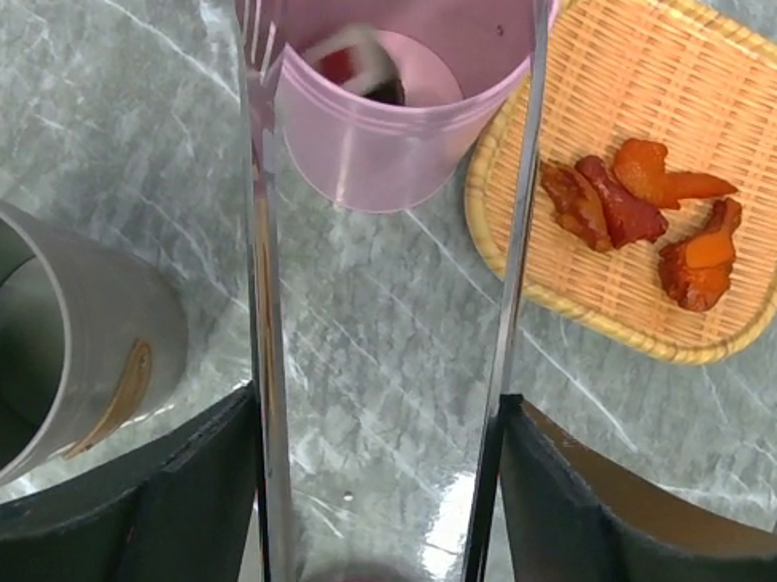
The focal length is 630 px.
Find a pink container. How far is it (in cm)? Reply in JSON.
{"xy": [448, 8], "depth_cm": 30.5}
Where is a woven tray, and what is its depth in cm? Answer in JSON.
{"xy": [647, 62], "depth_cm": 36.7}
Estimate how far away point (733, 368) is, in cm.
38.4
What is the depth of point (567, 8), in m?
0.352
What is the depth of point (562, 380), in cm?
37.1
